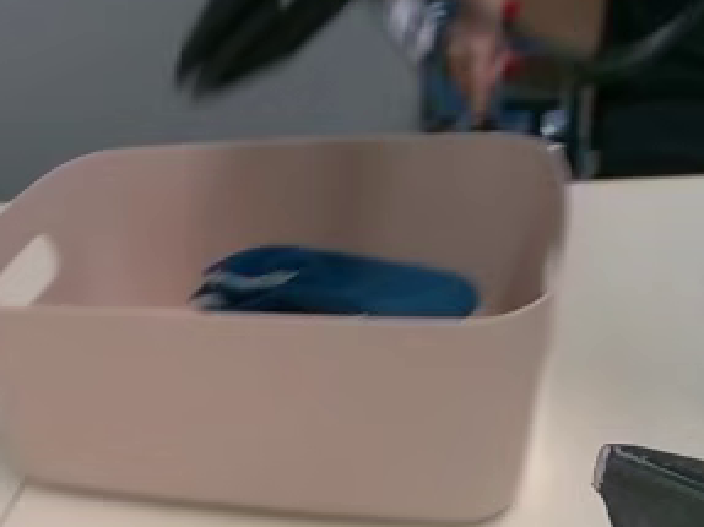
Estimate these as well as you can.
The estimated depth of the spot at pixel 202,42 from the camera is 35.5 centimetres.
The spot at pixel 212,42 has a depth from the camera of 35.2 centimetres.
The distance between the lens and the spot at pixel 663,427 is 40.9 centimetres.
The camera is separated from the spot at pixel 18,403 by 36.6 centimetres.
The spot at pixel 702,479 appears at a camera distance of 8.7 centimetres.
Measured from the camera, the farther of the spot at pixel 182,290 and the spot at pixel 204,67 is the spot at pixel 182,290.
